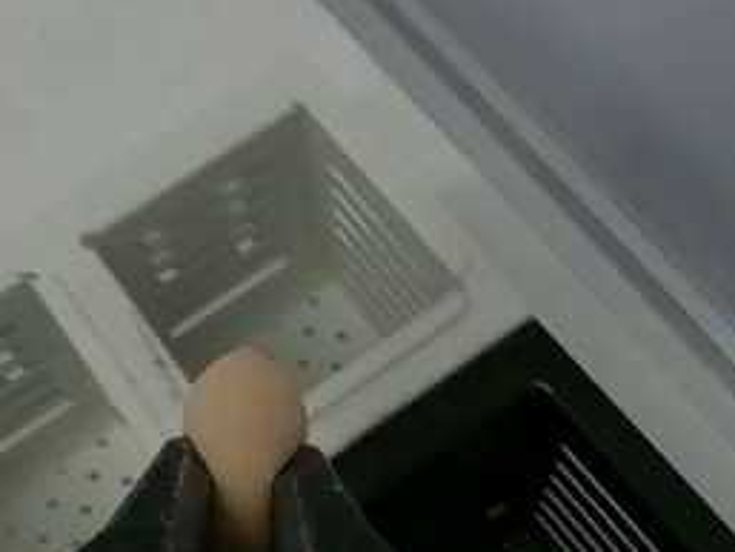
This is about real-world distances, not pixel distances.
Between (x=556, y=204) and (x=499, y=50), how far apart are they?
0.089m

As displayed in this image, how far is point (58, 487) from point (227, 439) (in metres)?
0.274

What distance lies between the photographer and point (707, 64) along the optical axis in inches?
16.57

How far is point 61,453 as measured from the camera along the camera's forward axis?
38.3 centimetres

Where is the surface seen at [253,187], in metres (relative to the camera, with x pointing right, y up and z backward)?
(-0.035, 0.026, -0.339)

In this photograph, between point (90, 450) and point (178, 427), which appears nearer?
point (178, 427)

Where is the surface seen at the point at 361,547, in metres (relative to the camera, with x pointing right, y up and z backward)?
(-0.001, -0.025, -0.102)

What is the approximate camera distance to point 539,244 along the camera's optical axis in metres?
0.453

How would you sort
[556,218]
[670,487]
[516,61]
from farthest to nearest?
1. [516,61]
2. [556,218]
3. [670,487]

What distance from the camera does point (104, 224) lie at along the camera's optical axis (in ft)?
1.010

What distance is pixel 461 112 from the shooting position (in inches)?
19.90

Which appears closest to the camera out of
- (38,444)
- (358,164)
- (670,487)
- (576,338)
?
(670,487)

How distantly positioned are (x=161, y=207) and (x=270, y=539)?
0.679ft

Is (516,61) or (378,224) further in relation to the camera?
(516,61)

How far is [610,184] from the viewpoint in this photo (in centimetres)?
51.1

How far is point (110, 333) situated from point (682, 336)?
0.807 feet

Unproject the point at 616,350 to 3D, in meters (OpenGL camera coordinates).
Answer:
(0.091, -0.028, -0.429)

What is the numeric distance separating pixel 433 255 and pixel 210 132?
0.074 metres

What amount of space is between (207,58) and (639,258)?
203mm

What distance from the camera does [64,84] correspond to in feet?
1.611

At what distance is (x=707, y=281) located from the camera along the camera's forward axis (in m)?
0.487

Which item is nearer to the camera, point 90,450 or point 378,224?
point 378,224

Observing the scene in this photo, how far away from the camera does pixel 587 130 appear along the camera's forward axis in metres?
0.506
